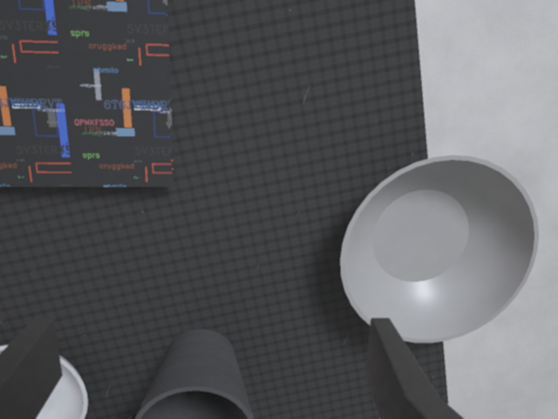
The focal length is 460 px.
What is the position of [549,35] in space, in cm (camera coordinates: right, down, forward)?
(18.1, -11.6, 31.5)

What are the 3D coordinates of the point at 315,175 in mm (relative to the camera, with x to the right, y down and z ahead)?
(25, -24, 325)

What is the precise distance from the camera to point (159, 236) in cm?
32.7

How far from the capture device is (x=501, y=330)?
0.39 metres

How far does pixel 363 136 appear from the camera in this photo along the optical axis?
0.32 m

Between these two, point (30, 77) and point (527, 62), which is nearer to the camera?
point (30, 77)

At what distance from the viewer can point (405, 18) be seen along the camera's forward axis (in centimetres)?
30.0

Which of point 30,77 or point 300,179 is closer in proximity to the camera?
point 30,77

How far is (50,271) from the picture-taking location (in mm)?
326

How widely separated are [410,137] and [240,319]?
0.601ft

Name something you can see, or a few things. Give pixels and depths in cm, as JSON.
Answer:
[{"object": "bowl", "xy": [440, 248], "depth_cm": 35.0}]

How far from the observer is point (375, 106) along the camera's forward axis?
0.32m

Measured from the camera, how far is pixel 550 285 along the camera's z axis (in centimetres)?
37.8

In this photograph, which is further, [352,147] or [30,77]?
[352,147]

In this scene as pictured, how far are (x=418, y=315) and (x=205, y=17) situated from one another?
255 millimetres

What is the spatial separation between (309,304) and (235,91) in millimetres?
168

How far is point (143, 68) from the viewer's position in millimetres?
279

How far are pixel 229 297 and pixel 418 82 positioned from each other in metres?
0.20
